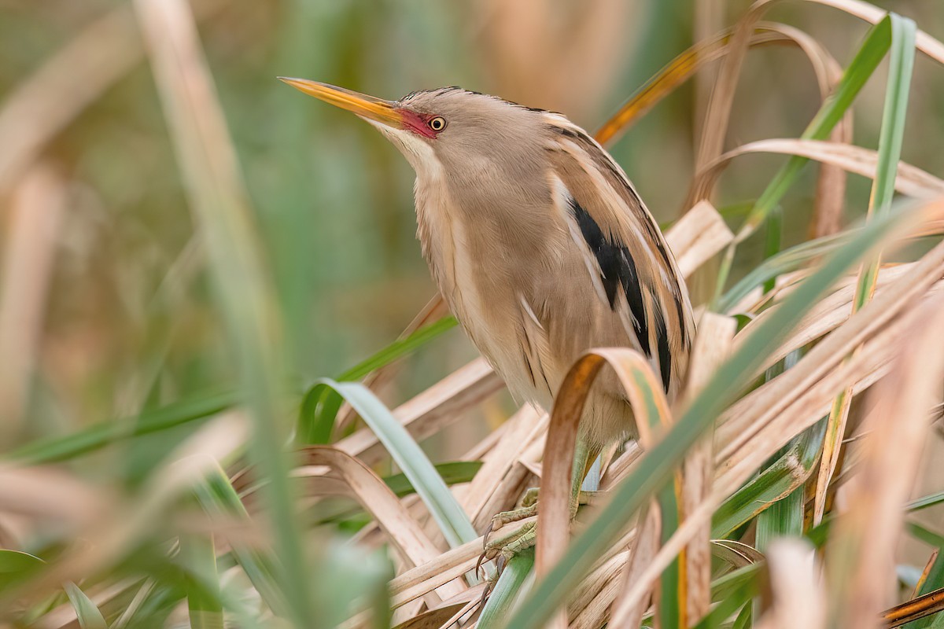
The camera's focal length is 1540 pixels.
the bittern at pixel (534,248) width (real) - 3 in
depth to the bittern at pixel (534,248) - 23 in
